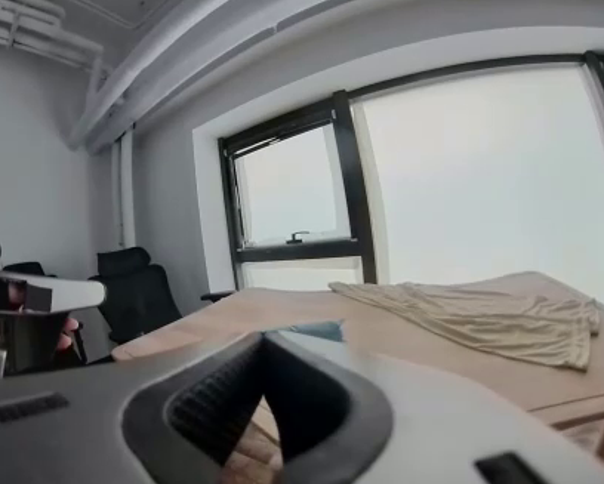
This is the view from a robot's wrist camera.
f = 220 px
the spot at (351, 170)/the spot at (350, 46) closer to camera: The spot at (350, 46)
distance from camera to the spot at (353, 39): 85 cm
depth of the spot at (203, 258): 132 cm
excess range of the spot at (227, 222) relative to the spot at (396, 154): 34 cm
the spot at (270, 193) z-depth: 152 cm
